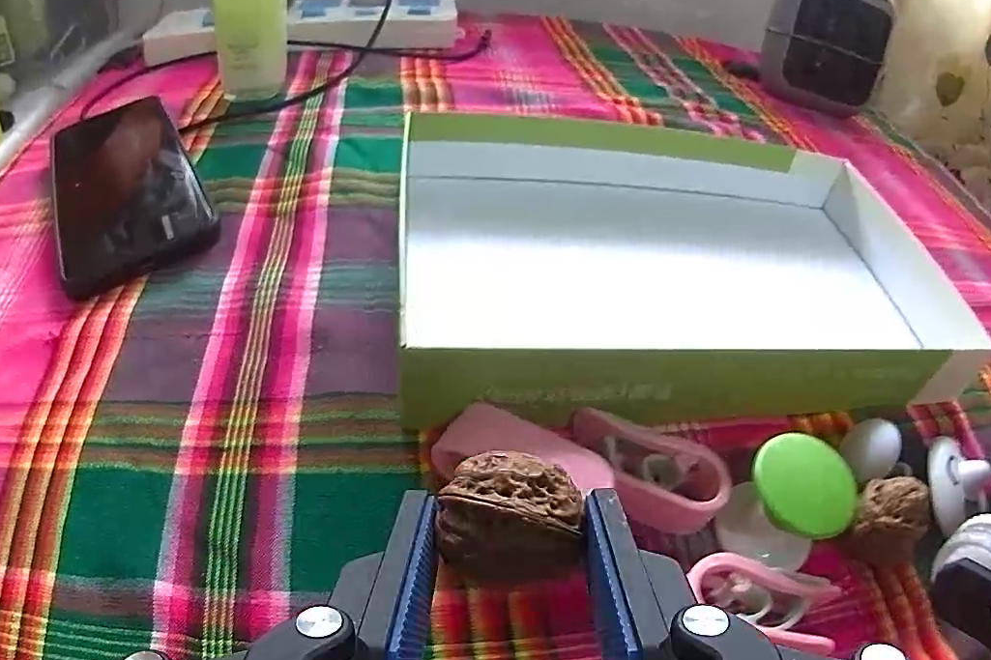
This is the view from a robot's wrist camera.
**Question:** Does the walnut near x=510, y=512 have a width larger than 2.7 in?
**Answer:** nope

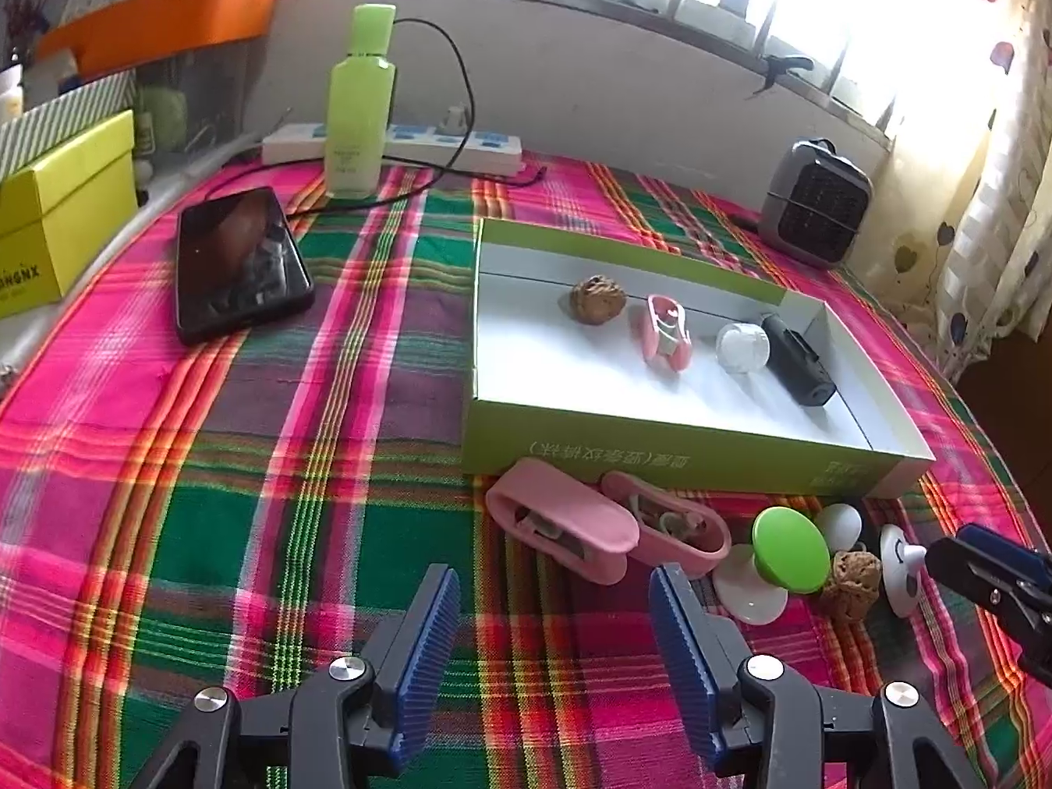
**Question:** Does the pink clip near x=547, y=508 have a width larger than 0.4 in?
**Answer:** yep

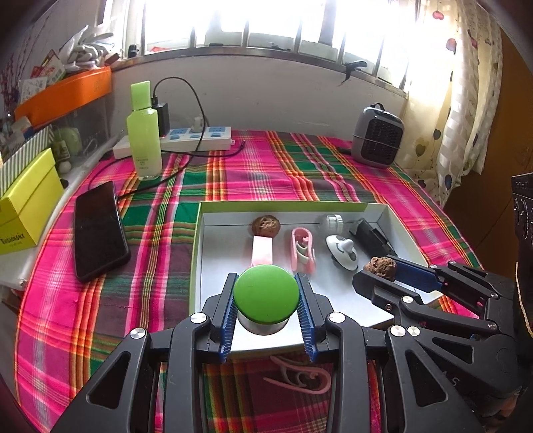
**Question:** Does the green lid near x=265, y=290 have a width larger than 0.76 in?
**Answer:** yep

